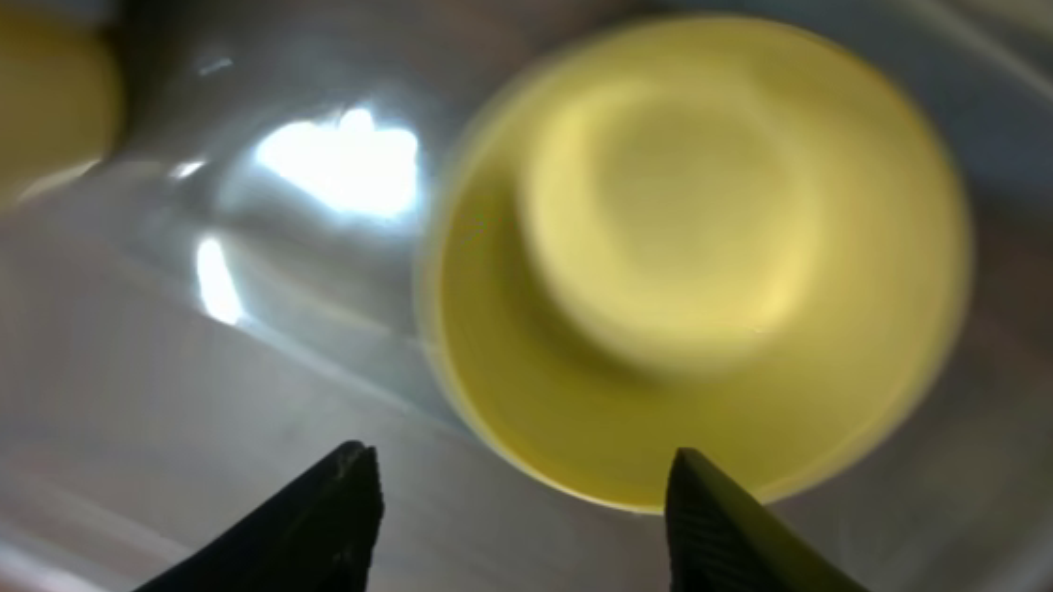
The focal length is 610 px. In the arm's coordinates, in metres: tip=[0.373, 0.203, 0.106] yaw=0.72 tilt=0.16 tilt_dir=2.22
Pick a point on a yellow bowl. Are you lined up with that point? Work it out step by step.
Yellow bowl: at (568, 389)
Where the gripper would land: (513, 315)
Offset right in the picture ≈ 0.016 m
Offset up in the picture ≈ -0.022 m
Picture right, in the arm's axes = (cos(yaw), sin(yaw)) = (cos(0.72), sin(0.72)) = (0.752, 0.659)
Picture up, in the arm's axes = (-sin(yaw), cos(yaw)) = (-0.659, 0.752)
Move = offset right · picture right + offset up · picture up = 0.016 · (0.752, 0.659) + (-0.022) · (-0.659, 0.752) = (0.027, -0.006) m
Goal = tip + move = (0.373, 0.203) + (0.027, -0.006) = (0.400, 0.197) m
Distance to move = √(0.027² + (-0.006)²) = 0.028 m
Lined up (within 0.02 m)? 0.028 ≥ 0.02, so no
